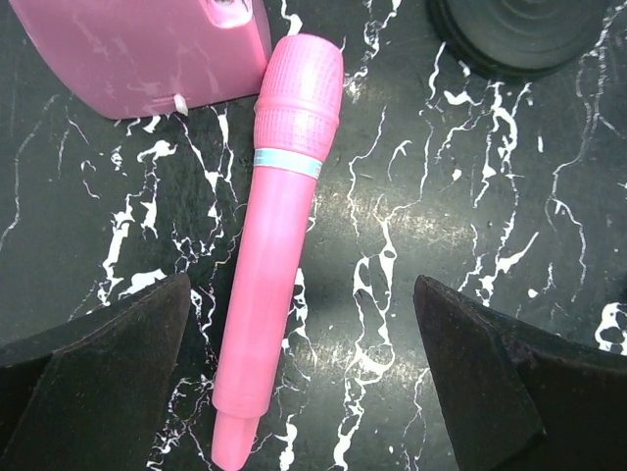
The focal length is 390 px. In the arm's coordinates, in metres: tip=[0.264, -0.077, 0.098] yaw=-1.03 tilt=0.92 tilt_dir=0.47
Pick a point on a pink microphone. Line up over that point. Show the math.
Pink microphone: pixel (297, 108)
Spot straight below the gripper: (292, 276)
Error right in the image ≈ 0.001 m
Error up in the image ≈ 0.085 m
Image right, in the arm's axes = (cos(yaw), sin(yaw)) = (cos(-1.03), sin(-1.03)) = (0.515, -0.857)
Image up, in the arm's axes = (-sin(yaw), cos(yaw)) = (0.857, 0.515)
Move = error right × image right + error up × image up = 0.001 × (0.515, -0.857) + 0.085 × (0.857, 0.515) = (0.073, 0.043) m
Goal = tip + move = (0.264, -0.077) + (0.073, 0.043) = (0.337, -0.034) m
Distance to move = √(0.073² + 0.043²) = 0.085 m
Lined up before the move (within 0.02 m)? 0.085 ≥ 0.02, so no
